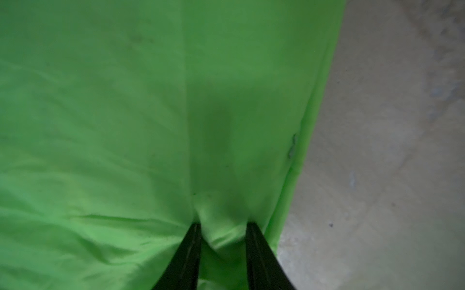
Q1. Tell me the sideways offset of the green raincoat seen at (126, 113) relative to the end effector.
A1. That's 0.05 meters left.

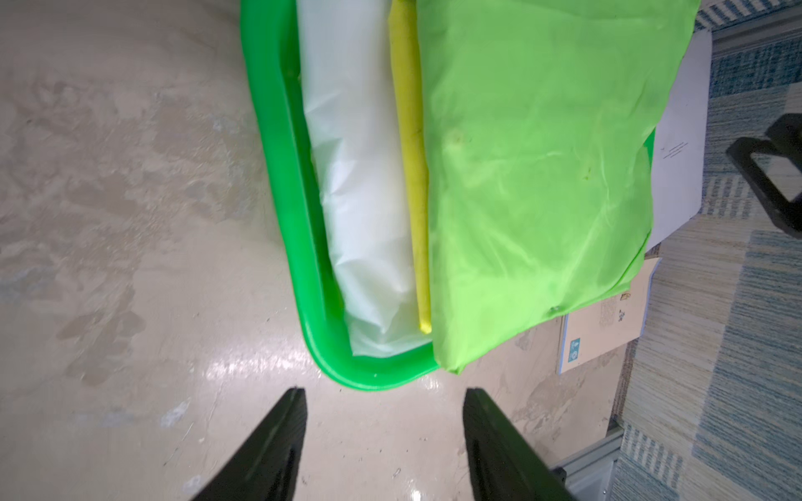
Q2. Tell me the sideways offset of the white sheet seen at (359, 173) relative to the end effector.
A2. That's 0.02 meters left.

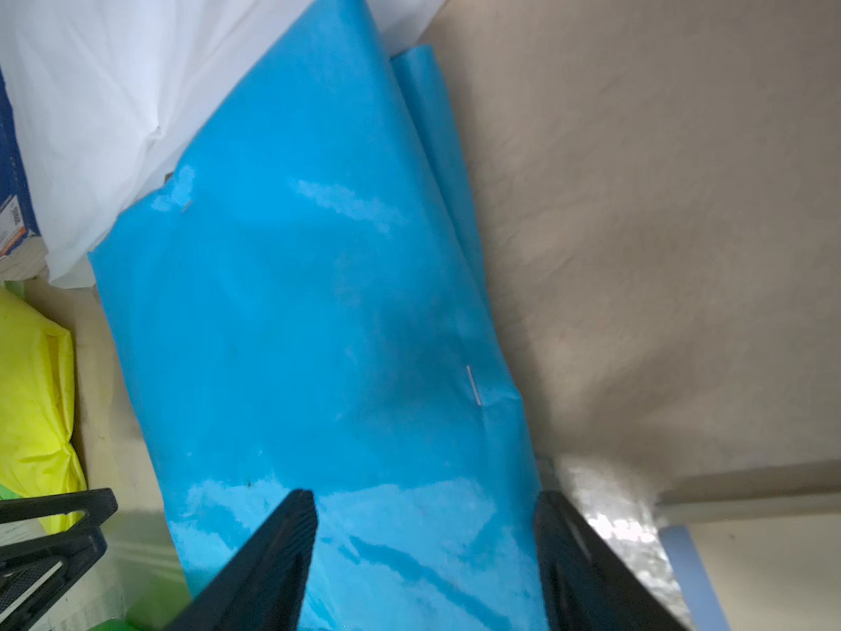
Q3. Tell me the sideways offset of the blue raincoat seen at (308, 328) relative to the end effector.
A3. That's 0.04 meters left.

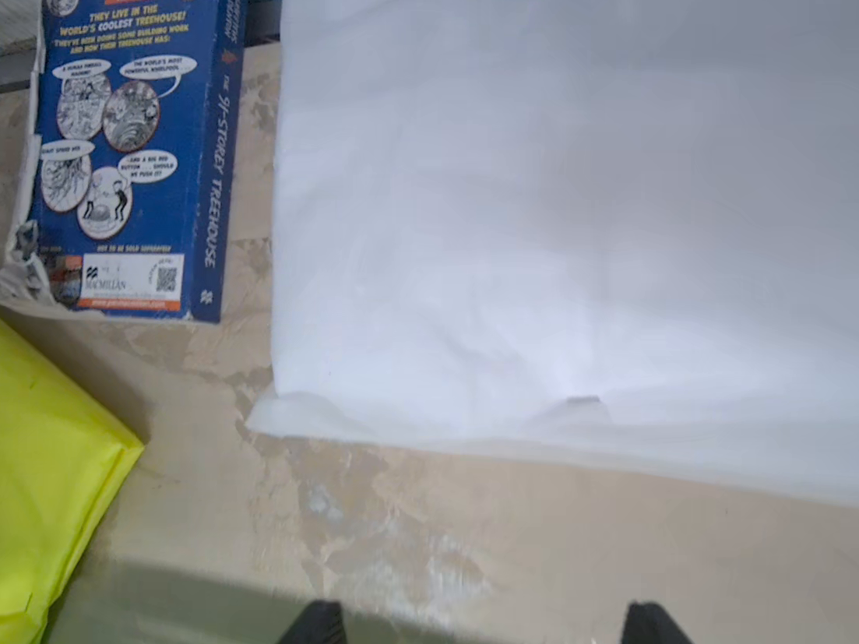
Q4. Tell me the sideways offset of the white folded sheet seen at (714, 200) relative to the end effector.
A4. That's 0.08 meters right.

